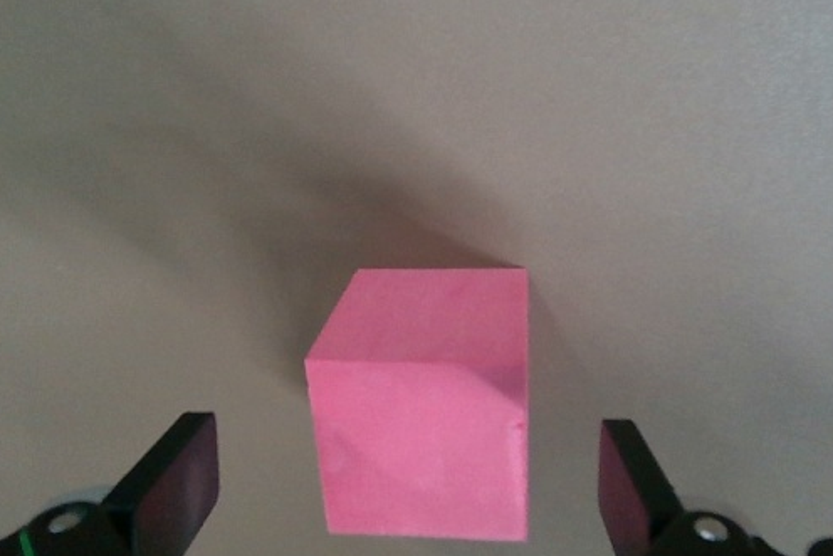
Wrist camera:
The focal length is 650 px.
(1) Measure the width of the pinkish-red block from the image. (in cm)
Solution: 5.6cm
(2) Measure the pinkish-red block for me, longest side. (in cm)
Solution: 8.0cm
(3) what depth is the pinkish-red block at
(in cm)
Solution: 16.7cm
